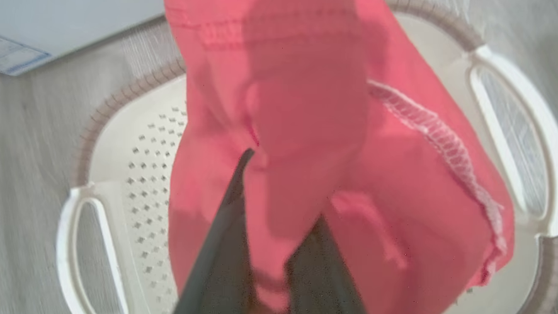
Of point [145, 171] and point [557, 219], which sits deeper in the scene?
point [145, 171]
Check which of point [509, 38] and point [33, 103] is farther from the camera.
point [33, 103]
point [111, 83] or point [72, 28] nearer to camera
point [72, 28]
Could you estimate how far the cream basket at [143, 166] is from the camera?
roughly 30.8 centimeters
How far is it from the cream basket at [143, 166] over to point [557, 219]?
roughly 31.7 centimeters
camera to point [149, 162] distance pls
roughly 30.9 centimeters
Please give distance of point [72, 28] from point [33, 103].
roughly 23.6 centimeters
